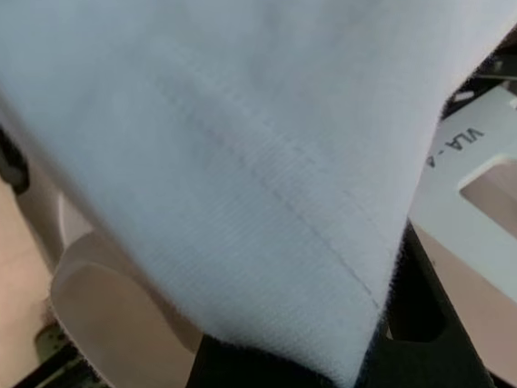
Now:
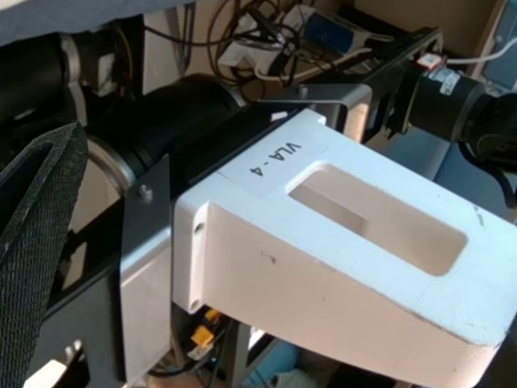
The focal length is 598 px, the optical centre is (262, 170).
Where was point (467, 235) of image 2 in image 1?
out of view
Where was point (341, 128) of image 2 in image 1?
out of view
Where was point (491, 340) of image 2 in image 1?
out of view
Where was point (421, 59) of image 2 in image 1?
out of view
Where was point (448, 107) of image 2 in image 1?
out of view
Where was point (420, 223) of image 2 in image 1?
out of view
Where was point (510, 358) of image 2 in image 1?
out of view
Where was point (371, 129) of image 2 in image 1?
out of view
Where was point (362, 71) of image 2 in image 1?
out of view
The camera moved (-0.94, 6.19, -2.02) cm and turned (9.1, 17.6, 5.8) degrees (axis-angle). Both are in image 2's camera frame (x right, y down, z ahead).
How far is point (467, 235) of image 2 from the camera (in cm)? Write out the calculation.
Match in image 1: out of view, so can't triangulate
Estimated depth ~ 46.4 cm
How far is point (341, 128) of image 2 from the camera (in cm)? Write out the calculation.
Match in image 1: out of view, so can't triangulate
Estimated depth ~ 61.2 cm
